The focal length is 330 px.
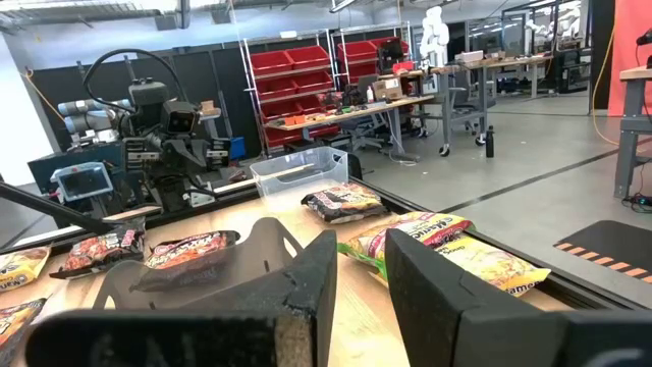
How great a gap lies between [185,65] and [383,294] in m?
4.365

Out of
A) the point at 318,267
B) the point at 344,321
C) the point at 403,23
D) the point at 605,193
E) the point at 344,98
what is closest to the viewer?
the point at 318,267

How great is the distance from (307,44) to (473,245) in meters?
4.873

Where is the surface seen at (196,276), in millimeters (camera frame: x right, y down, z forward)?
(-167, 116, 421)

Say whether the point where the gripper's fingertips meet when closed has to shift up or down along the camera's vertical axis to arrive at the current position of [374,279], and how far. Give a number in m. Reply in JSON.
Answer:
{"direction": "down", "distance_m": 0.096}

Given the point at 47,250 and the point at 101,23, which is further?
the point at 101,23

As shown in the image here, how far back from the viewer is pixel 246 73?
4261 mm

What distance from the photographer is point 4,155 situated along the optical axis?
12.772 feet

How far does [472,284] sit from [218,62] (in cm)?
458.6

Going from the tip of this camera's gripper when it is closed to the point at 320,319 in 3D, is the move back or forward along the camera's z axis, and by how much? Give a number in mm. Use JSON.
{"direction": "back", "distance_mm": 45}

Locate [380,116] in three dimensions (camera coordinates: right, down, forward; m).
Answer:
(0.706, -0.915, 4.341)

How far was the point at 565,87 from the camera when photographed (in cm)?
564.0

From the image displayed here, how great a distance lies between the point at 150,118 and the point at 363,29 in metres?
4.974

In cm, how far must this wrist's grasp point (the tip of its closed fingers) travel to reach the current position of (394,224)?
33.3

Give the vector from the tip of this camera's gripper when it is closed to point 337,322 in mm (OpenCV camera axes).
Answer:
(1, 124, 234)

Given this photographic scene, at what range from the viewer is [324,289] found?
6.9 cm

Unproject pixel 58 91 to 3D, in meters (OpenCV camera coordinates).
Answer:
(-3.194, -1.132, 3.890)

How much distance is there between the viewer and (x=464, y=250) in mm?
371

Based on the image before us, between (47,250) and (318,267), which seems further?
(47,250)

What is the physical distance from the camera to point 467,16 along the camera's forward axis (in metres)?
5.190

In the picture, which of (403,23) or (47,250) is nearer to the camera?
(47,250)

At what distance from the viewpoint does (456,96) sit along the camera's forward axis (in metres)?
4.327

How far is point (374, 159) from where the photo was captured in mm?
4206

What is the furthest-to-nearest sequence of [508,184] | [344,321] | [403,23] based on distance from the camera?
1. [403,23]
2. [508,184]
3. [344,321]

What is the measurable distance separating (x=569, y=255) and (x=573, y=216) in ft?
1.658

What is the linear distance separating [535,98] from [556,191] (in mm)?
4309

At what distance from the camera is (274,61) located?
4.264 metres
